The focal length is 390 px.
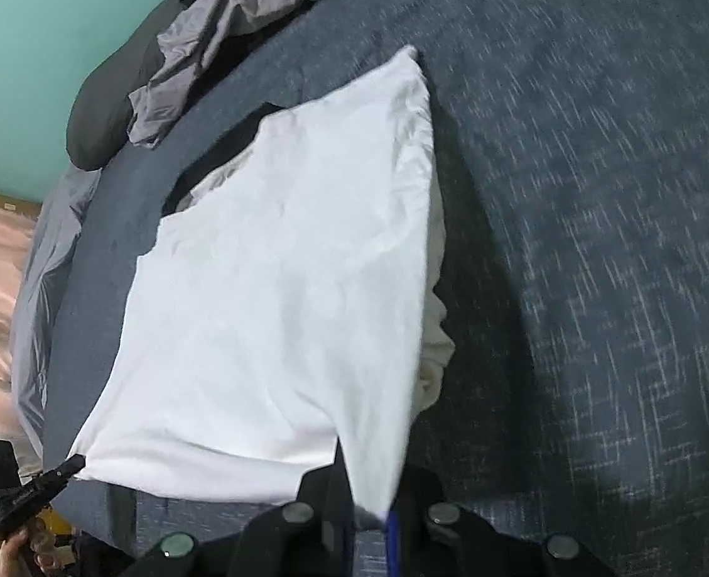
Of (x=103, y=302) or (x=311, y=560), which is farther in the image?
(x=103, y=302)

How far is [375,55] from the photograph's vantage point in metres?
0.338

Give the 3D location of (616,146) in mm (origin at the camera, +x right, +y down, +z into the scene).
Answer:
(140, -83, 166)

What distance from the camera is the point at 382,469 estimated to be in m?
0.093

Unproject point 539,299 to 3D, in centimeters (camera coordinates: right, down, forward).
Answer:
(8.7, 0.3, 16.8)

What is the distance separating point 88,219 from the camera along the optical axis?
42.67 inches

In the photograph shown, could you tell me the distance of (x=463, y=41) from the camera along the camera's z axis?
276 millimetres

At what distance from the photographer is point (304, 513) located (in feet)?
0.241

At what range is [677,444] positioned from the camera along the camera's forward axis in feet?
0.336

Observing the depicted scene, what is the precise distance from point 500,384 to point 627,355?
62 mm

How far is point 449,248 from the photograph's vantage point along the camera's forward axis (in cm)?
21.7

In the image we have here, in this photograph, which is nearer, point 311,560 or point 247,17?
point 311,560

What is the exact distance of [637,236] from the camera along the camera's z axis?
14.5 centimetres

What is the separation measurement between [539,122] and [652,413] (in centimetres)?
17.7

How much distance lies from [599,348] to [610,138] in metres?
0.120

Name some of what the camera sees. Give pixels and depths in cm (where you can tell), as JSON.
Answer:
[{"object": "blue-grey bed cover", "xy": [653, 222], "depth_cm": 14.2}, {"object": "dark pillow", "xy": [100, 115], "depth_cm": 96.2}, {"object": "white garment", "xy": [276, 298]}, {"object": "black band", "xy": [220, 159]}]

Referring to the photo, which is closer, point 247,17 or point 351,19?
point 351,19

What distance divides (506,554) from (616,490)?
0.098 m
